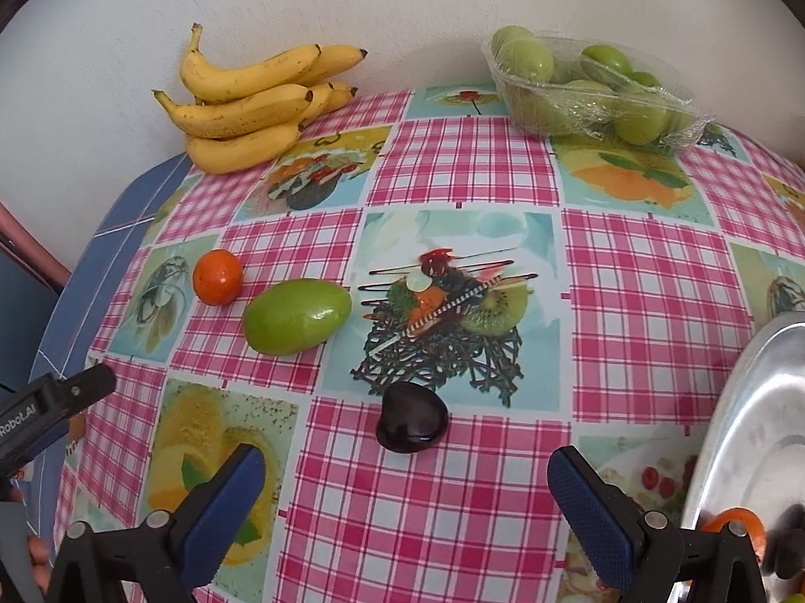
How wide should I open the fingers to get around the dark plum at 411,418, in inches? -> ~1.1 inches.
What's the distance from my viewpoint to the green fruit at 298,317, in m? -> ~0.155 meters.
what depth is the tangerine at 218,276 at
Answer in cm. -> ~18.8 centimeters.
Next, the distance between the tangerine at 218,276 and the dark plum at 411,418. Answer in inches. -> ~5.9 inches.
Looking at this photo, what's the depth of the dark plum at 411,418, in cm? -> ~13.0 centimeters.
